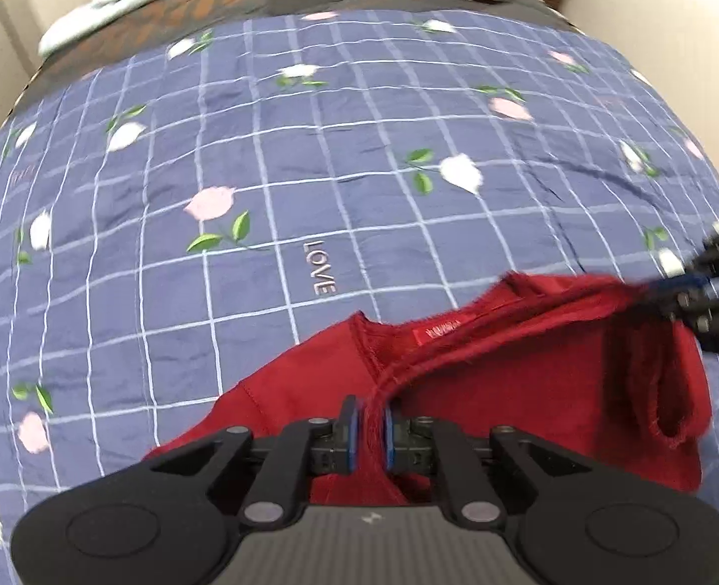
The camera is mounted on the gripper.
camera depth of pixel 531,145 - 39.8 centimeters
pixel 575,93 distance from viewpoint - 45.7 centimeters
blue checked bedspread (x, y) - 320,169
